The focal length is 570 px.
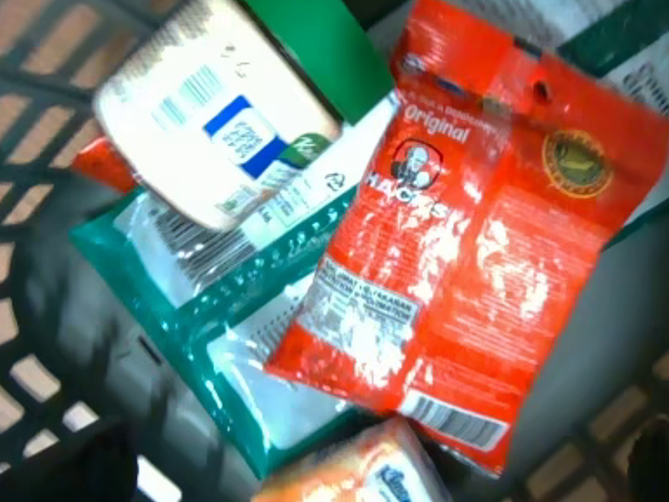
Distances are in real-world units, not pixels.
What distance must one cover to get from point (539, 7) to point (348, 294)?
136 millimetres

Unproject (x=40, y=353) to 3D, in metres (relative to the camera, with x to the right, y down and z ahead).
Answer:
(-0.127, 0.045, 0.256)

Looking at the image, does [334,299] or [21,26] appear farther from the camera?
[334,299]

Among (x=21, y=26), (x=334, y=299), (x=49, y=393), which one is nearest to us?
(x=21, y=26)

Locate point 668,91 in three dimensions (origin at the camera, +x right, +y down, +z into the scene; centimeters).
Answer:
(13.3, -6.4, 21.3)

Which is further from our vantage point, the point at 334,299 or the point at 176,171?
the point at 334,299

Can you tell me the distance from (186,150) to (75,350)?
137 mm

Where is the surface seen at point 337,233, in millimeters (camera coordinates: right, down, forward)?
(2, -7, 216)

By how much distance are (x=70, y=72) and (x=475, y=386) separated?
0.182 meters

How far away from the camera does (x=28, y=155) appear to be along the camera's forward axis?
0.210 meters

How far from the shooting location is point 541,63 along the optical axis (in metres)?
0.207

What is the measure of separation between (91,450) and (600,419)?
21.0 cm

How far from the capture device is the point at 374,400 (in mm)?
229

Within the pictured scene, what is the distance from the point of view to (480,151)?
7.84 inches

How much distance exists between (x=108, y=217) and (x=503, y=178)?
0.165 metres

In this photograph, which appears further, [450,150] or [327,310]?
[327,310]

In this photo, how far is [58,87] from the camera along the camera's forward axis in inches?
7.58

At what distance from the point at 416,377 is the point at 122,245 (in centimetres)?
13.7

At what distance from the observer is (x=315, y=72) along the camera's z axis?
17.3cm

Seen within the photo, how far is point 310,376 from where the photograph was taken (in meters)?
0.232

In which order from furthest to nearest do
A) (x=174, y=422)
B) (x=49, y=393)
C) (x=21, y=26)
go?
(x=174, y=422) → (x=49, y=393) → (x=21, y=26)

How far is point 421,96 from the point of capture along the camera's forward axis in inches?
7.99

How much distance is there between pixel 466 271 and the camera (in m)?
0.210
